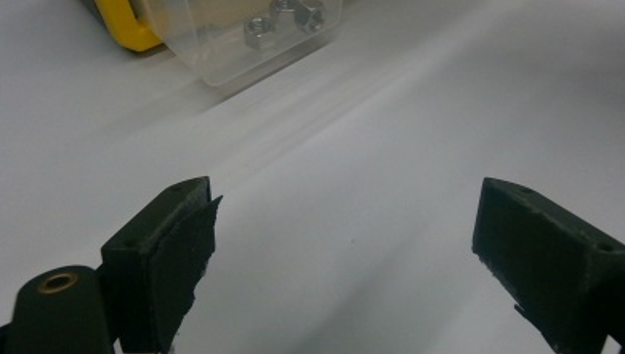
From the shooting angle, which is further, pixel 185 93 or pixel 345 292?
pixel 185 93

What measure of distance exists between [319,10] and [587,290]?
0.786 ft

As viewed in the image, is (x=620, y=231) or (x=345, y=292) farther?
(x=620, y=231)

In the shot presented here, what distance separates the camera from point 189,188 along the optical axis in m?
0.09

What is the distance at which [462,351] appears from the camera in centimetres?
16.3

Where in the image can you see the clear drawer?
[255, 31]

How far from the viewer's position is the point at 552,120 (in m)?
0.25

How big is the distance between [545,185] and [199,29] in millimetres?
228

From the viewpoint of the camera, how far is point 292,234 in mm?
193

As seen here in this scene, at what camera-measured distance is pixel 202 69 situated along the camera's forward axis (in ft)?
0.70

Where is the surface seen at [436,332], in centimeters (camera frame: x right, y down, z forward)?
(6.0, 7.5, 16.7)

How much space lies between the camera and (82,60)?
0.880 ft

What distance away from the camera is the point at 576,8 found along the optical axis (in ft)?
1.11

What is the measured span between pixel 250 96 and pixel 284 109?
2.8 centimetres

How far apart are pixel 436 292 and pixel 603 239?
0.12 meters

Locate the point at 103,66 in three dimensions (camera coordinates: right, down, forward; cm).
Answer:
(-16.0, -8.5, 26.4)

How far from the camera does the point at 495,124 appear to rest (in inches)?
9.69

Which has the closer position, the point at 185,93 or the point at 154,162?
the point at 154,162
